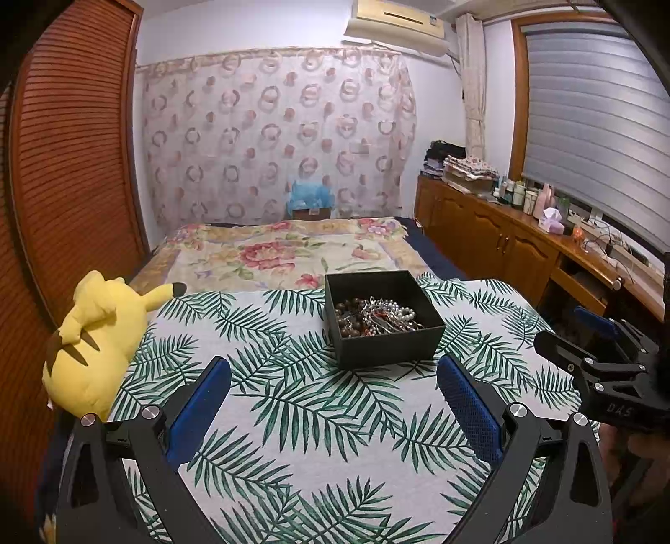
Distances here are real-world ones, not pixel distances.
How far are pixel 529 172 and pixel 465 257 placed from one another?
0.870 meters

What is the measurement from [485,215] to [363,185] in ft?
3.473

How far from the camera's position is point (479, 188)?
152.2cm

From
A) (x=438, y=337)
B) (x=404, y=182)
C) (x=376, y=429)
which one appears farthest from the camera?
(x=404, y=182)

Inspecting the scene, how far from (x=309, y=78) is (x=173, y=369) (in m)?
2.123

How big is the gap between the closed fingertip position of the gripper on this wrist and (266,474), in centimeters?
16.1

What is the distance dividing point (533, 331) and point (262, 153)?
2.039m

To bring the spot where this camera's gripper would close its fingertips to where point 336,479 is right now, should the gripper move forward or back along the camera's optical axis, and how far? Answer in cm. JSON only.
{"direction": "forward", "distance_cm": 5.4}

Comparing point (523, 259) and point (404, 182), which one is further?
point (404, 182)

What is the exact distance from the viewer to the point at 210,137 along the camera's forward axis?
1600 millimetres

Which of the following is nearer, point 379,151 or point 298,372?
point 298,372

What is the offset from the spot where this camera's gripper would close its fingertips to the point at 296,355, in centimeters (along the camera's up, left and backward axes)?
(-5.2, 4.7, -18.0)

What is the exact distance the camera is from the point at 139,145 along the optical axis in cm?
144.3

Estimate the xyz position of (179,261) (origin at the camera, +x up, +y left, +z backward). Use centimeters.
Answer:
(10.4, 69.0, -99.4)

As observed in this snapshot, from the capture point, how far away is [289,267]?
3.476 ft

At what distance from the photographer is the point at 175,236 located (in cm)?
120.4

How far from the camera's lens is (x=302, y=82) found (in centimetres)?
153.1

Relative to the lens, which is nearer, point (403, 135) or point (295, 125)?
point (295, 125)

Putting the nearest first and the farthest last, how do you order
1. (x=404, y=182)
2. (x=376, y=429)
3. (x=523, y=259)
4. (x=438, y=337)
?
(x=376, y=429) → (x=438, y=337) → (x=523, y=259) → (x=404, y=182)

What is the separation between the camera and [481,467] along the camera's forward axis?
0.592 feet

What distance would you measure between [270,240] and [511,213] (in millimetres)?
1409

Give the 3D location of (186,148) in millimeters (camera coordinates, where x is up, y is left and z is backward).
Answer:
(1088, 1177, -1591)

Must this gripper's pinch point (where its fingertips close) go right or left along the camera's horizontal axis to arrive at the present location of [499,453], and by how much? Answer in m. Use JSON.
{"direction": "right", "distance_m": 0.049}

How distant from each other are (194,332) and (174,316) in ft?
0.193

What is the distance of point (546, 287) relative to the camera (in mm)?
990

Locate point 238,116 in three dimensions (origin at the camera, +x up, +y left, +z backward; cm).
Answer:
(129.8, 74.6, -157.4)

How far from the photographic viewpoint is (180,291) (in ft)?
2.218
